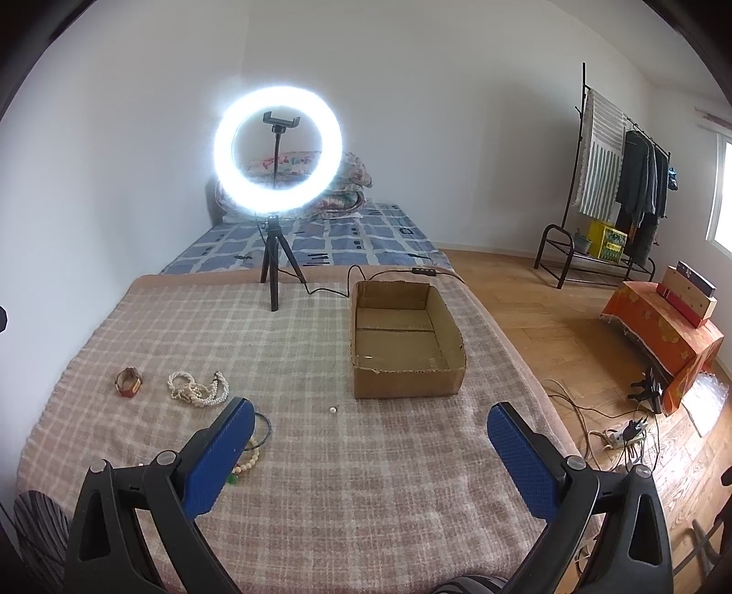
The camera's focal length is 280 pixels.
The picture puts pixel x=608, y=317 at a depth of 1.2m.
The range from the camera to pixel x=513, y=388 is 0.4m.
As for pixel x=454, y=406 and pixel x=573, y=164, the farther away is pixel x=573, y=164.
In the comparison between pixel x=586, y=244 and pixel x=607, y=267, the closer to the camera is pixel x=586, y=244.
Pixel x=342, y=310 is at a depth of 0.6m.
